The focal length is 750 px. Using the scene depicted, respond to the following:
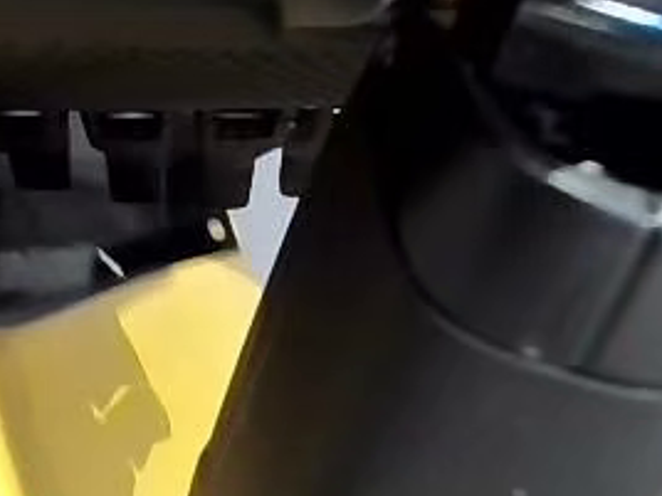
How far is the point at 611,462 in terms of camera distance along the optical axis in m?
0.058

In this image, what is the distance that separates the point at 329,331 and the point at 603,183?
22 mm

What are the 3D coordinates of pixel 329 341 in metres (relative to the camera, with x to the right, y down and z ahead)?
(0.000, 0.008, 0.060)

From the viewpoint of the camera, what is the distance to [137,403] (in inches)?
6.04

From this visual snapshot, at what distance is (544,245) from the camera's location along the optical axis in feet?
0.170

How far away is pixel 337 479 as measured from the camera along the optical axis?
61 millimetres

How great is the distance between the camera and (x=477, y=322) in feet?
0.178

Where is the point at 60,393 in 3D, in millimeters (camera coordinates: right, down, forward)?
(-52, 28, 136)

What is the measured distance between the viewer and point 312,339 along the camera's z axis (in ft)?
0.200

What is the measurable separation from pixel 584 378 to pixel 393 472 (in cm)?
1.5

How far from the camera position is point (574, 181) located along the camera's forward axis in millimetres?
51

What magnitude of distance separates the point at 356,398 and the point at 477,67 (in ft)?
0.085

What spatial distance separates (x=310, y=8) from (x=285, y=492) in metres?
0.039

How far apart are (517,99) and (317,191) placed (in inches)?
0.66

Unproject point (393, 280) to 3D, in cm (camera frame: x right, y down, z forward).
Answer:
(0.4, 0.2, 5.6)

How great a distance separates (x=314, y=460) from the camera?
0.201 feet

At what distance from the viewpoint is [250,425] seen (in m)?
0.067

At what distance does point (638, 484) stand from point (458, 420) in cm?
1.4
